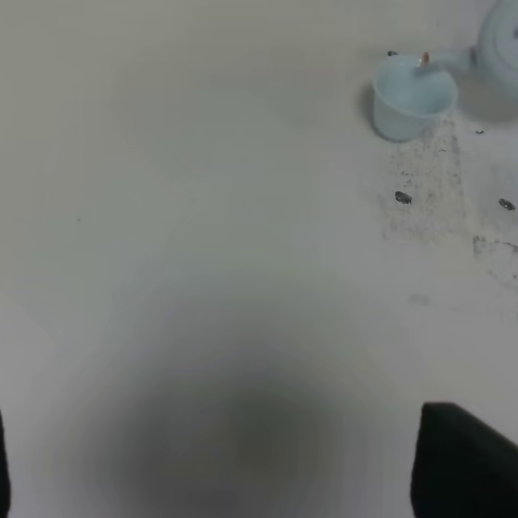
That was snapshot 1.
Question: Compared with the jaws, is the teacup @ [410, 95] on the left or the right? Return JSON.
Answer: {"estimate": "right"}

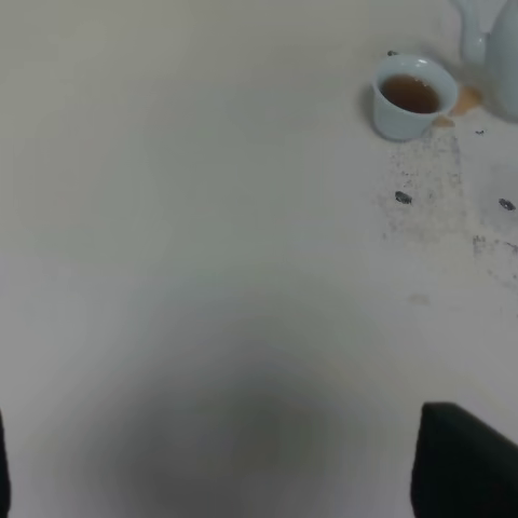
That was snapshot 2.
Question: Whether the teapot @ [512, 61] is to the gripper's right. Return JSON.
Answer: {"estimate": true}

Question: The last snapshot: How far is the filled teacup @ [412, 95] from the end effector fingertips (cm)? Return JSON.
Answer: {"estimate_cm": 40.6}

